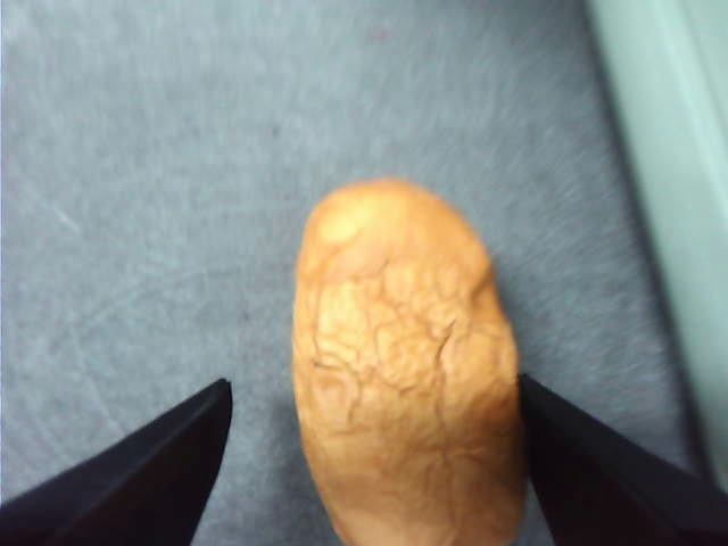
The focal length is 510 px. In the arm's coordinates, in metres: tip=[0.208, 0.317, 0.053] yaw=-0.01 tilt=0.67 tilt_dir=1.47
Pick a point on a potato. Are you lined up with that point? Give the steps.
Potato: at (398, 365)
Spot straight below the gripper: (377, 394)
Gap right in the image ≈ 0.002 m
Gap up in the image ≈ 0.005 m
Image right, in the arm's axes = (cos(yaw), sin(yaw)) = (cos(-0.01), sin(-0.01)) = (1.000, -0.010)
Image up, in the arm's axes = (-sin(yaw), cos(yaw)) = (0.010, 1.000)
Move = gap right * image right + gap up * image up = 0.002 * (1.000, -0.010) + 0.005 * (0.010, 1.000) = (0.002, 0.005) m
New position = tip + move = (0.208, 0.317) + (0.002, 0.005) = (0.210, 0.322) m
Length of the move = sqrt(0.002^2 + 0.005^2) = 0.005 m
Lined up (within 0.02 m)? 0.005 < 0.02, so yes
